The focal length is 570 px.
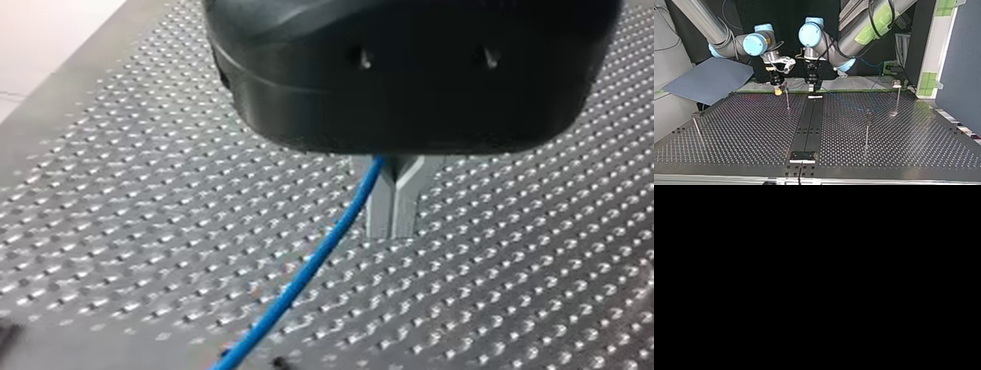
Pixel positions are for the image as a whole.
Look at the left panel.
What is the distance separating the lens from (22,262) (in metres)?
0.384

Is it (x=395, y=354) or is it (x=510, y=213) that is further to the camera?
(x=510, y=213)

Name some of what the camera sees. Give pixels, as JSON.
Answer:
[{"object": "blue cable", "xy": [298, 284]}]

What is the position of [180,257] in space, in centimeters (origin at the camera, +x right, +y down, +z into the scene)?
(-10.0, 4.9, 39.1)

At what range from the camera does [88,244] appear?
399 mm

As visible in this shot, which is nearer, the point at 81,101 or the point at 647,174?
the point at 647,174

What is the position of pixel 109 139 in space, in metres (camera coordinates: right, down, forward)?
(-0.183, -0.039, 0.490)

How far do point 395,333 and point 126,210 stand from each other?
21.8 cm

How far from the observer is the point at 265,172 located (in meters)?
0.464

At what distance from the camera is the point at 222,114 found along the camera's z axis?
1.723 feet

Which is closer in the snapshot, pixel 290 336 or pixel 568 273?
pixel 290 336

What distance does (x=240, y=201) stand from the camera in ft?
1.432

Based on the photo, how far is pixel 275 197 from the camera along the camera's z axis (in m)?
0.441

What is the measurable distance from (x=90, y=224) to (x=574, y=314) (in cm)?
33.8

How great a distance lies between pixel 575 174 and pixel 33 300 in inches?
16.50

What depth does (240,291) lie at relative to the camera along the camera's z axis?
1.218ft

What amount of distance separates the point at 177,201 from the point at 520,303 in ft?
0.850

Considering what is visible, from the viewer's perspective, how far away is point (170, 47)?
0.616m
